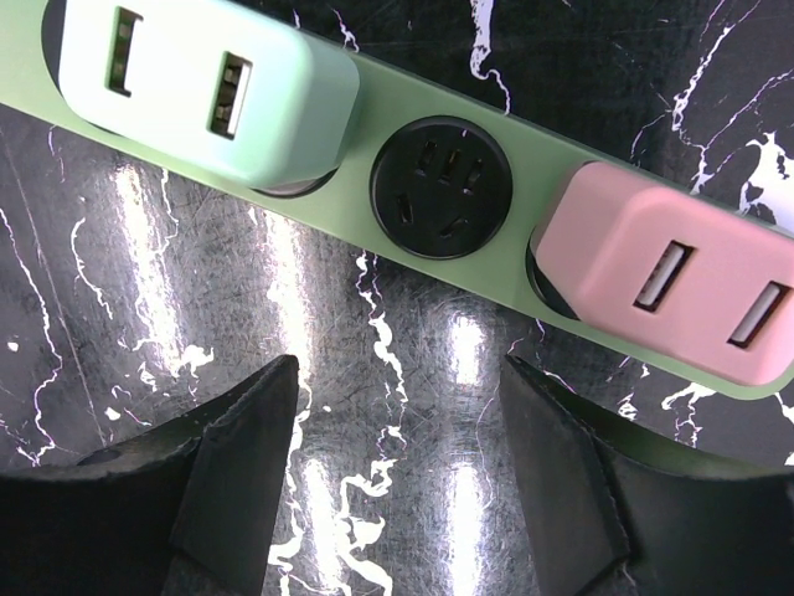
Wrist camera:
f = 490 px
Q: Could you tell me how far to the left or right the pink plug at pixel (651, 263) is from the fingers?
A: 4.2 cm to the right, approximately.
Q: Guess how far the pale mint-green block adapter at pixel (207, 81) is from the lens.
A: It's about 7.5 cm away.
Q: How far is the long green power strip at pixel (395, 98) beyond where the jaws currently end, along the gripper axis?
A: Approx. 3.3 cm.
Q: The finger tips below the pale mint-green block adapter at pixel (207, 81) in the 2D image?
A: Yes.
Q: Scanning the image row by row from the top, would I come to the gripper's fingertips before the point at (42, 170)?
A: No.
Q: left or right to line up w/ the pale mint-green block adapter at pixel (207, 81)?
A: Left, as far as I can tell.
